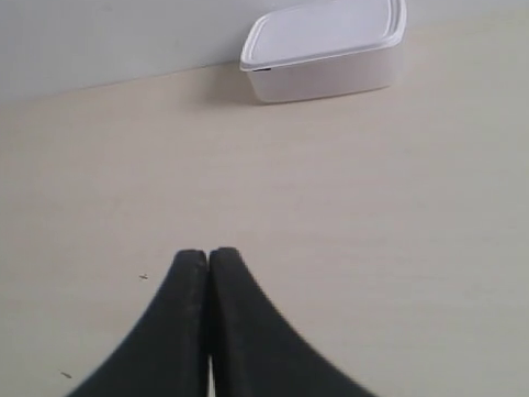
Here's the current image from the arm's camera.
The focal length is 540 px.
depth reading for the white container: 24 inches
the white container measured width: 7 inches
